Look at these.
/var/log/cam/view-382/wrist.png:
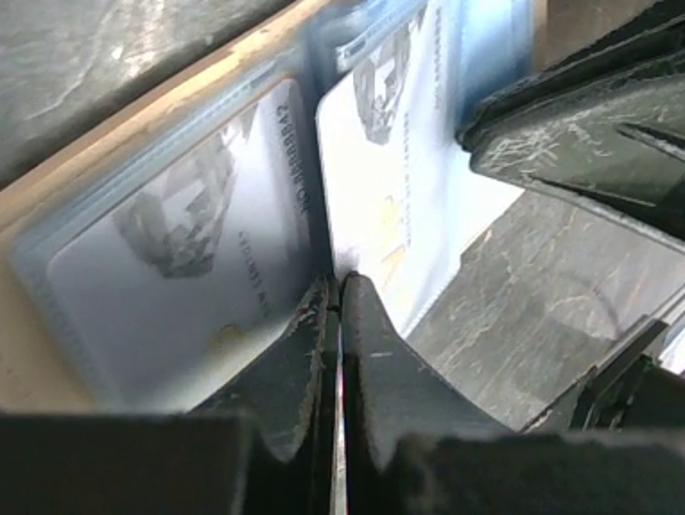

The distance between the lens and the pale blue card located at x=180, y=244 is 0.116 meters.
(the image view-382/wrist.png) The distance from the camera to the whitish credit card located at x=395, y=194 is 0.159 meters.
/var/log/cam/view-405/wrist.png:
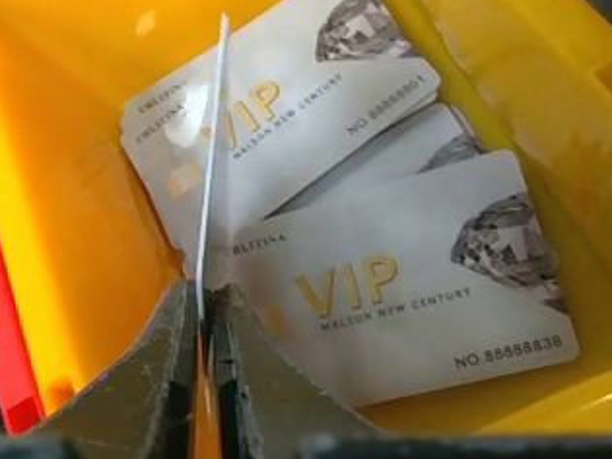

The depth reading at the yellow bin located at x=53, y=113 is 0.192 meters.
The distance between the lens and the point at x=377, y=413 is 0.192 meters.
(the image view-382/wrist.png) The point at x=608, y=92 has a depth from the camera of 0.162 meters.
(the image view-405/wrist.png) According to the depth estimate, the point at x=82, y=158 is 0.195 meters from the camera.
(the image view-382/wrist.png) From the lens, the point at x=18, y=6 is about 0.087 meters away.
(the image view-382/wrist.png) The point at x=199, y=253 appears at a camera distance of 0.120 meters.
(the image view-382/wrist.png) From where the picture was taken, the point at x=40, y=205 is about 0.097 meters away.
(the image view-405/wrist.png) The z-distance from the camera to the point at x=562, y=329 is 0.184 meters.
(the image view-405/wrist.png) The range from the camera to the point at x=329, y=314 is 0.199 meters.
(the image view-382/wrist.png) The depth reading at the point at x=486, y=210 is 0.216 meters.
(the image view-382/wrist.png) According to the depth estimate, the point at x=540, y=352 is 0.341 meters from the camera.
